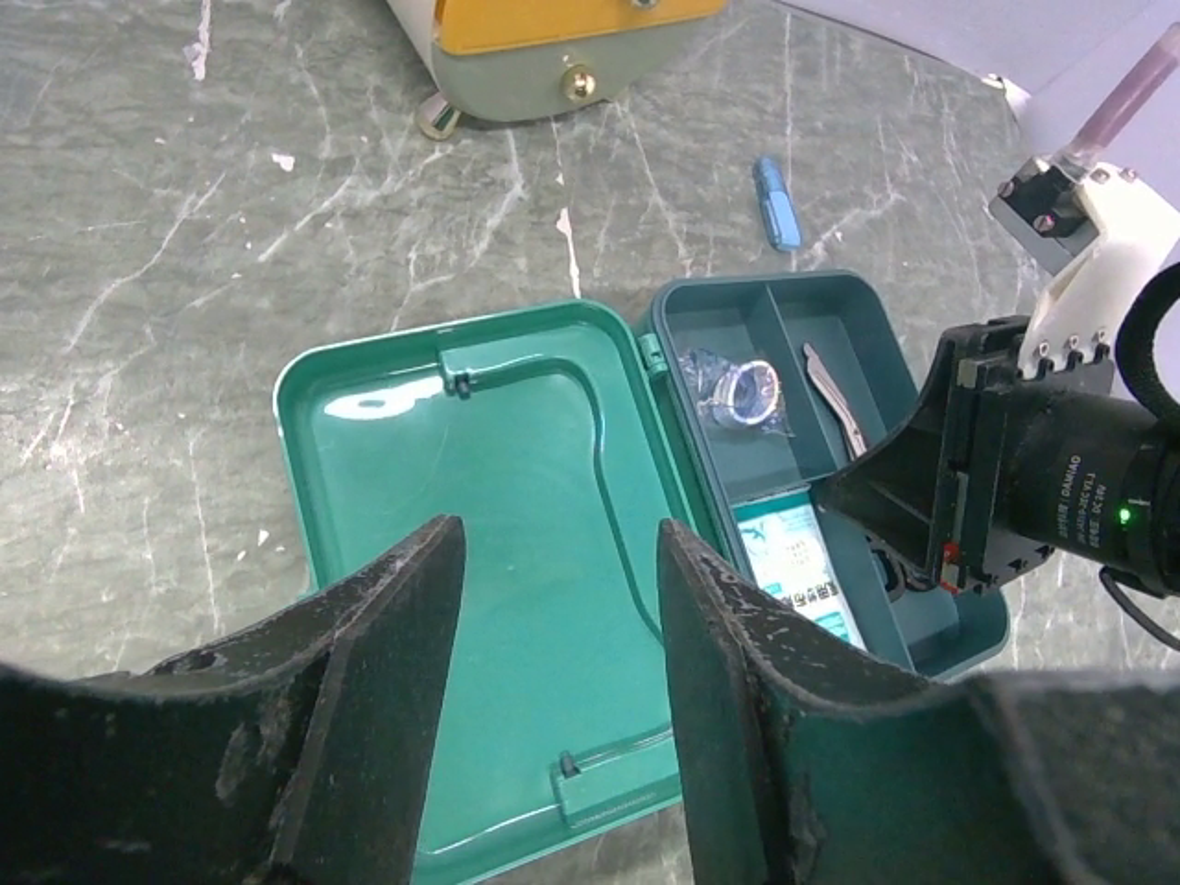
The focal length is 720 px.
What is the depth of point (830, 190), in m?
0.63
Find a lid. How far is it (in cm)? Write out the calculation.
Position in the image: (509, 423)
Endpoints: (431, 329), (598, 829)
Span in the image = √((598 - 431)² + (829 - 329)²) = 527 px
True span ≈ 21.8 cm
Depth = focal length · true span / span in the image = 720 · 21.8 / 527 = 29.8 cm
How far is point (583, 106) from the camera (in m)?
0.50
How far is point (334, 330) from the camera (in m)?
0.40
